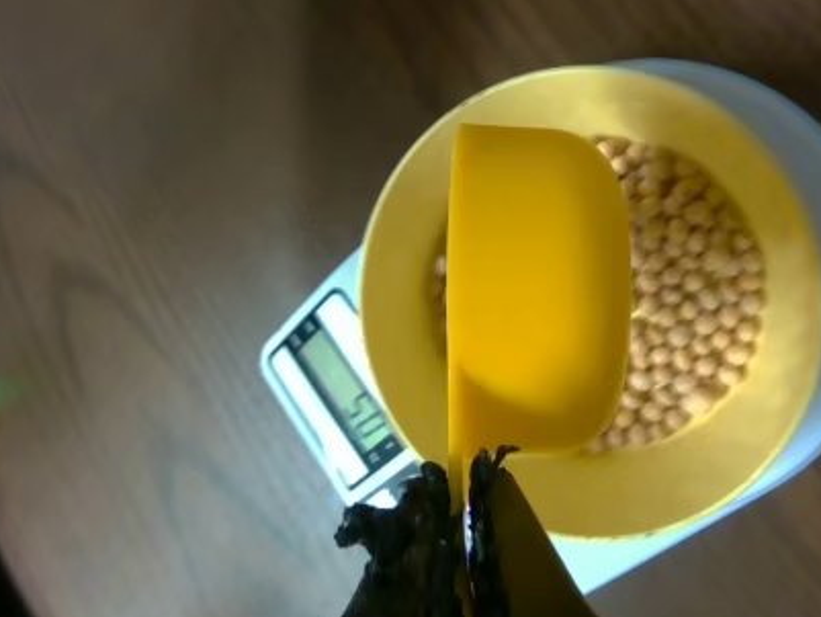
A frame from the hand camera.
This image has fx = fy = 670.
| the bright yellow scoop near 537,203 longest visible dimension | 5.6 cm |
